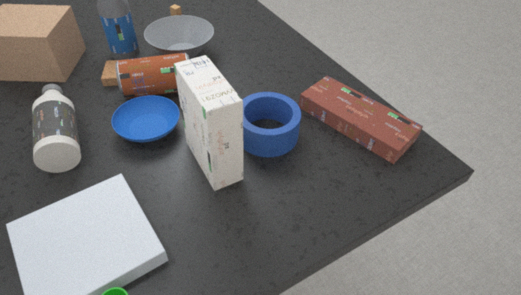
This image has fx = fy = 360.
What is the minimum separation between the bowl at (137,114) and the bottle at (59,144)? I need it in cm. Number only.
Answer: 5
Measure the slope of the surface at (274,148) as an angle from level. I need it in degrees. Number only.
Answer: 90
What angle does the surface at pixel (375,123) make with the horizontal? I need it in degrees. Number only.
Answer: 0
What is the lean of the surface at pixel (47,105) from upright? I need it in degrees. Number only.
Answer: 89
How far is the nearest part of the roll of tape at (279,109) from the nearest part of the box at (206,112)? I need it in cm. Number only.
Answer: 3
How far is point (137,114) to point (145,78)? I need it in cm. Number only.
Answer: 6
